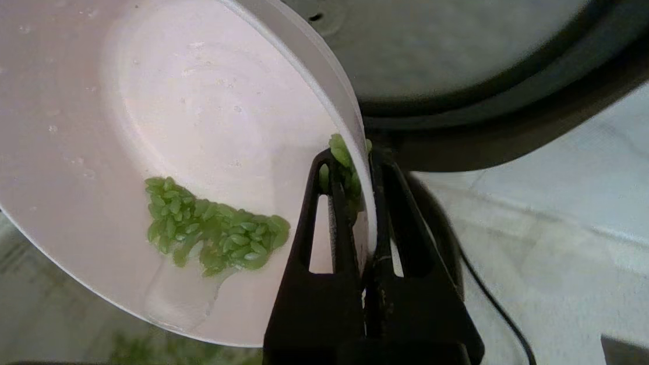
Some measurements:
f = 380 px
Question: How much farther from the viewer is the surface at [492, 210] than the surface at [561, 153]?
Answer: 6.1 cm.

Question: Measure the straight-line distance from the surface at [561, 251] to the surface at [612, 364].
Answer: approx 11.7 cm

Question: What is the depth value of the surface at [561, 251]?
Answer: It's about 42.0 cm away.

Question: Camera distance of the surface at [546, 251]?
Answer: 42.1 cm.

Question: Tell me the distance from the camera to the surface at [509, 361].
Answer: Approximately 36.6 cm.

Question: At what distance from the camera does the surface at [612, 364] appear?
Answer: Depth: 38.1 cm.

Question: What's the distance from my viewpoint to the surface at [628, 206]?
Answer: It's 38.2 cm away.

